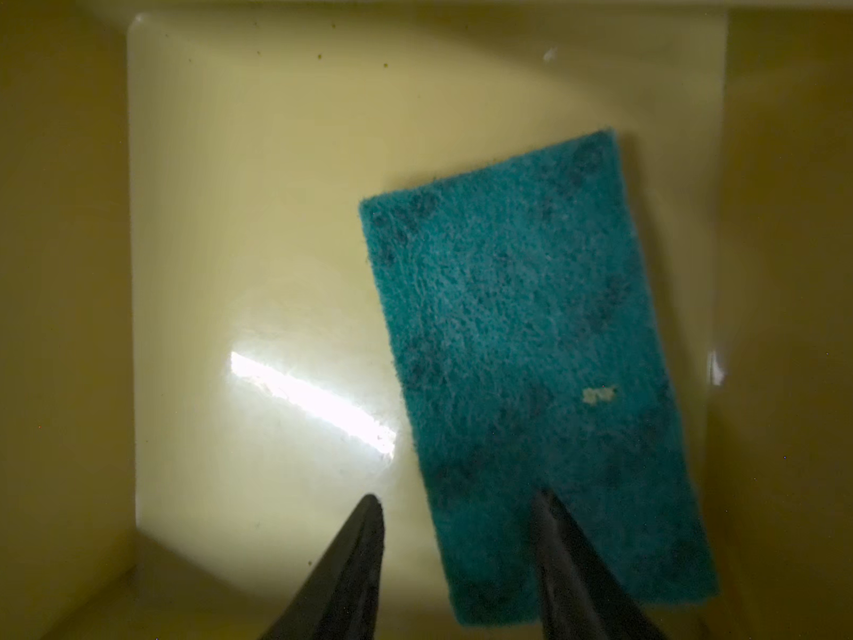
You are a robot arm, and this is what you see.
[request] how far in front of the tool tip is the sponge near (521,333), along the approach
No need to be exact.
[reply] 0.02 m forward.
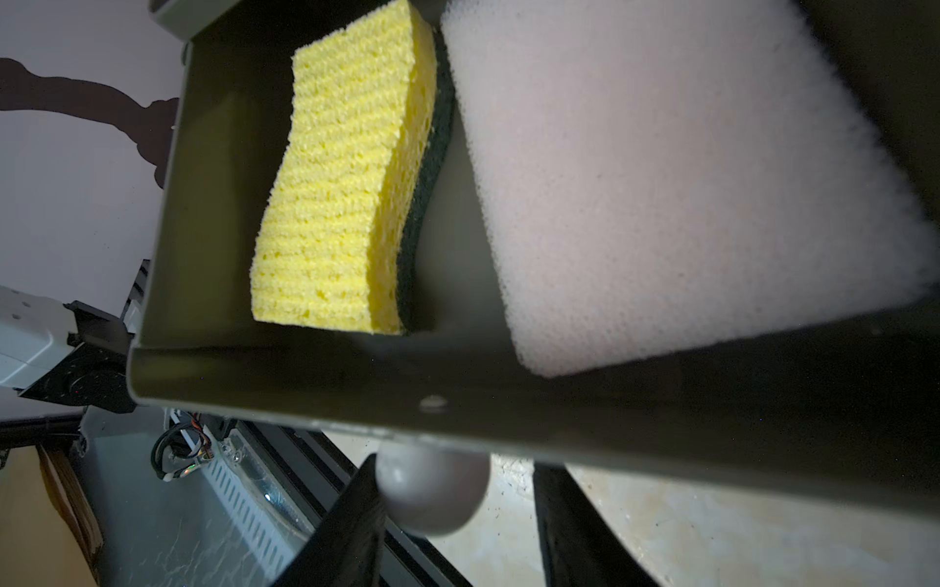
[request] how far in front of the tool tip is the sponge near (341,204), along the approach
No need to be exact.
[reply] 0.05 m forward.
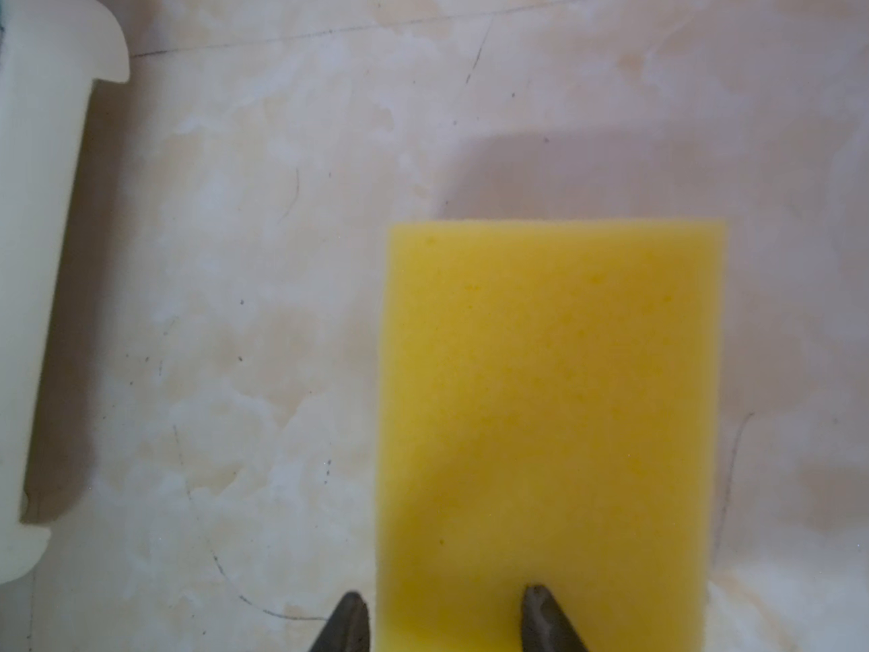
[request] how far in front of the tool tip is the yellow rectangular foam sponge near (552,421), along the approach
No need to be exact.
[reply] 0.03 m forward.
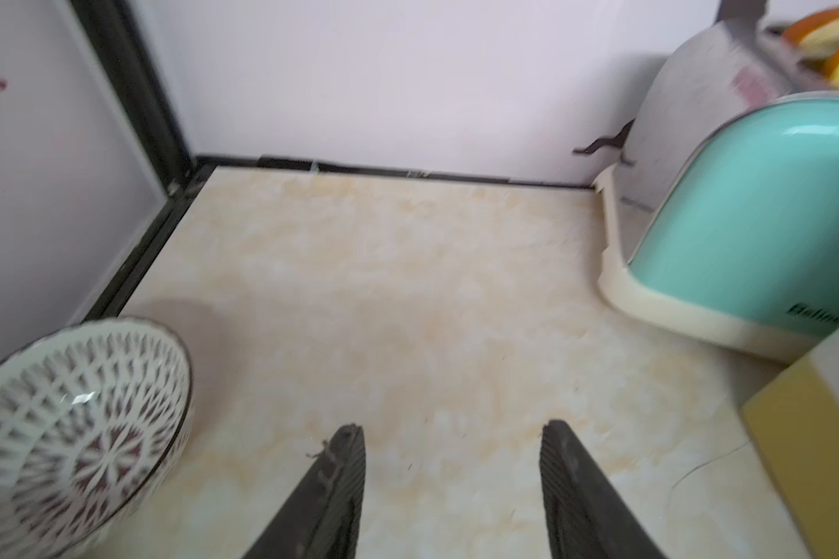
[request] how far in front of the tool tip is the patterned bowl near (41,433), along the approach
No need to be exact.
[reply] 0.08 m forward.
